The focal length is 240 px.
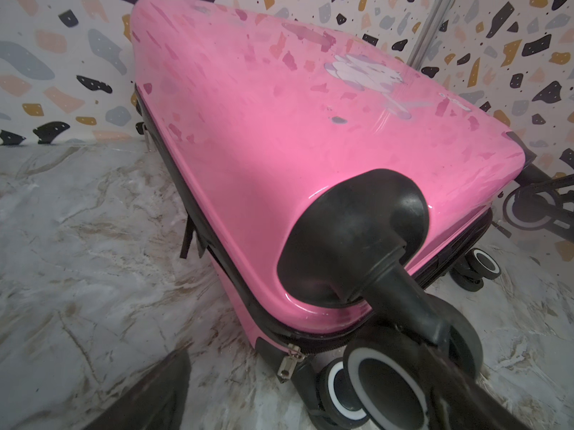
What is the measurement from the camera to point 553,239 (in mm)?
460

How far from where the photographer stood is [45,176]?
1.234 feet

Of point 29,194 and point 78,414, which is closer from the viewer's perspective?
point 78,414

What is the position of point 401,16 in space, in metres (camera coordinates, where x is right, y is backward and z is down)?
(0.279, -0.576, -0.446)

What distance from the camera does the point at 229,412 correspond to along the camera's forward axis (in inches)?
9.06

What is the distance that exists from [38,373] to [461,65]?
0.896 meters

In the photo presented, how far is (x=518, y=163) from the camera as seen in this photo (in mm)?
244

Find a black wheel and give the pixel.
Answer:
[385, 387]

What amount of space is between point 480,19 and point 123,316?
862 mm

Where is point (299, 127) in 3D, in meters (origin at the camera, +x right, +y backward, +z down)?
(0.008, -0.144, -0.048)

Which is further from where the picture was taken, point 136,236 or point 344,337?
point 136,236

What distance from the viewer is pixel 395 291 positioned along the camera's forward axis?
105mm

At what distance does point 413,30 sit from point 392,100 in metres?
0.576

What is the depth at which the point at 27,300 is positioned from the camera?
26.6 centimetres

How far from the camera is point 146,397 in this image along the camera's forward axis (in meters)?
0.070

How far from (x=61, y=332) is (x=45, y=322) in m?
0.020

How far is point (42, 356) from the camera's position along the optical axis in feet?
0.779

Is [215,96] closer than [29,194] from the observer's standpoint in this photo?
Yes
